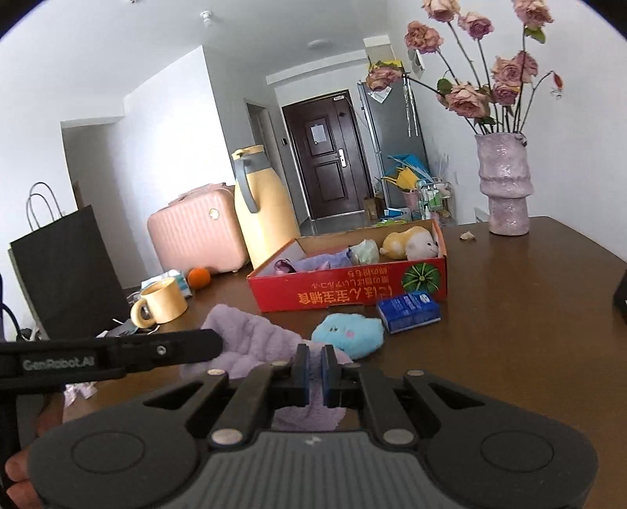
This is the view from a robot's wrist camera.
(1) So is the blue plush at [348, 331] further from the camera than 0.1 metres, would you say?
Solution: yep
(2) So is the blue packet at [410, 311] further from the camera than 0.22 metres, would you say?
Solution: yep
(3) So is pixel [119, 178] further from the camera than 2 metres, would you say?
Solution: yep
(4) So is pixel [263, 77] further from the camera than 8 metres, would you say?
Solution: nope
